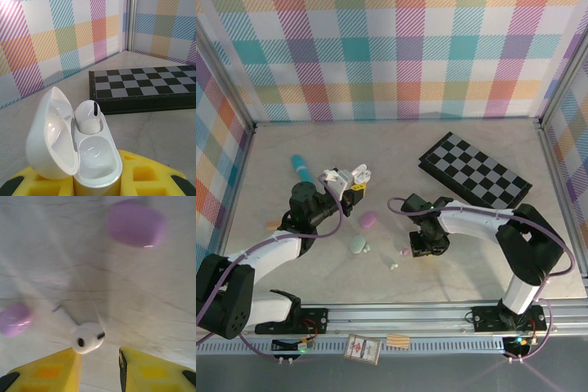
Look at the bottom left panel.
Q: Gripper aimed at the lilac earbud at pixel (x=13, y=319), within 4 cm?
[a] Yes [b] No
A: b
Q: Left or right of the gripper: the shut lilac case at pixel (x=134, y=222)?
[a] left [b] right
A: b
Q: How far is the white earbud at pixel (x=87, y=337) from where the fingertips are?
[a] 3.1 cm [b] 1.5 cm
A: b
